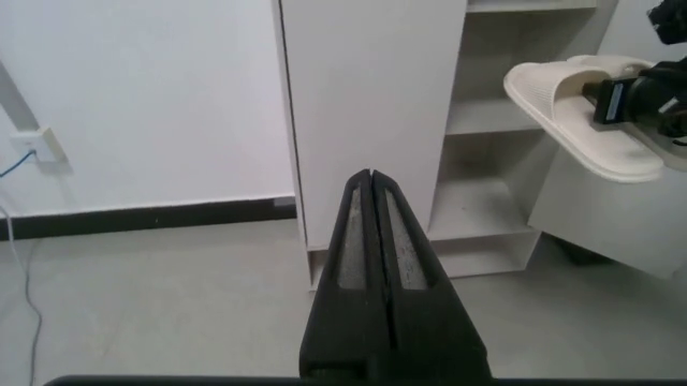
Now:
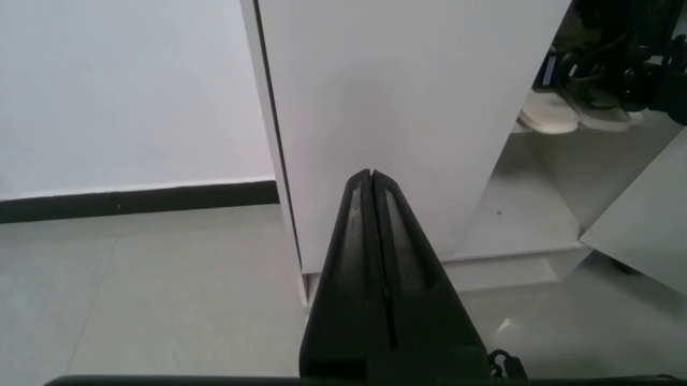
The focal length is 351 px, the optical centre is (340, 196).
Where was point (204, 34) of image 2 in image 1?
[239, 81]
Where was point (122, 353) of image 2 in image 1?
[159, 330]
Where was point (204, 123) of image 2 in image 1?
[233, 148]
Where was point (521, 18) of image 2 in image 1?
[435, 51]
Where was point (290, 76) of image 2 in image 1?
[305, 86]
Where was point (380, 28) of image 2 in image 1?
[356, 57]
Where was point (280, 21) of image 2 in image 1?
[301, 53]
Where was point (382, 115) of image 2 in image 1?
[361, 111]
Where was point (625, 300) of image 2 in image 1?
[575, 282]
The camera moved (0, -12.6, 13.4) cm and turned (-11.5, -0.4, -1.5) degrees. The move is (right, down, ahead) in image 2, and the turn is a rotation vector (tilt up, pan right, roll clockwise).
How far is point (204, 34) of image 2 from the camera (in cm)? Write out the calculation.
Same point in image 1: (239, 81)
Lens distortion: small
Without the rotation = (239, 81) rotated by (11.5, 0.4, 1.5) degrees = (237, -6)
Shift in y = -6 - 34 = -40 px
Pixels from centre = -6 - 196 = -202 px
Depth = (focal length · move down - pixels from centre · move ahead) / shift = (351 · (-12.6) - (-202) · 13.4) / (-40) = (-4422.6 - (-2706.8)) / (-40) = -1715.8 / (-40) = 42.9 cm
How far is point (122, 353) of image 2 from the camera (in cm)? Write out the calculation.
Same point in image 1: (159, 330)
Lens distortion: small
Without the rotation = (159, 330) rotated by (11.5, 0.4, 1.5) degrees = (169, 249)
Shift in y = 249 - 353 = -104 px
Pixels from centre = 249 - 196 = 53 px
Depth = (focal length · move down - pixels from centre · move ahead) / shift = (351 · (-12.6) - 53 · 13.4) / (-104) = (-4422.6 - 710.2) / (-104) = -5132.8 / (-104) = 49.4 cm
